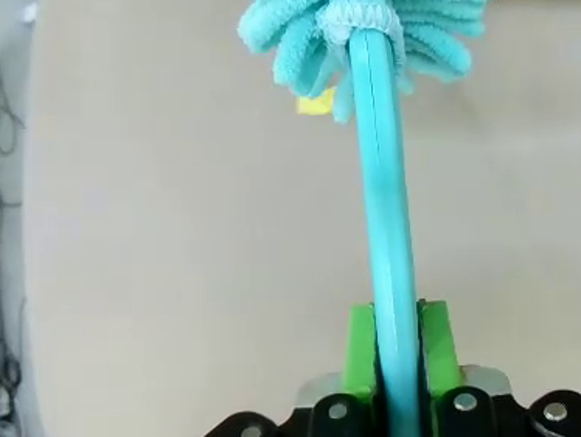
Tell me the distance between the camera and the point at (109,103). (in inches) Use a full sentence.
Answer:
The point at (109,103) is at a depth of 19.4 in.
Tell me the distance between the camera and the point at (2,115). (in inches) Use a full sentence.
Answer:
The point at (2,115) is at a depth of 71.9 in.
Tell me the distance between the camera and the point at (148,271). (in inches) Use a full sentence.
Answer:
The point at (148,271) is at a depth of 19.0 in.
Tell me the distance between the camera and the point at (257,272). (in inches) Use a full sentence.
Answer:
The point at (257,272) is at a depth of 17.3 in.
Tell me the distance between the camera and the point at (95,17). (in inches) Use a full sentence.
Answer:
The point at (95,17) is at a depth of 19.6 in.
Tell me the distance between the camera and the point at (317,45). (in inches) Use a full sentence.
Answer:
The point at (317,45) is at a depth of 5.4 in.
Report the depth value at the point at (148,53). (in inches) Use a full sentence.
Answer:
The point at (148,53) appears at a camera distance of 18.6 in.
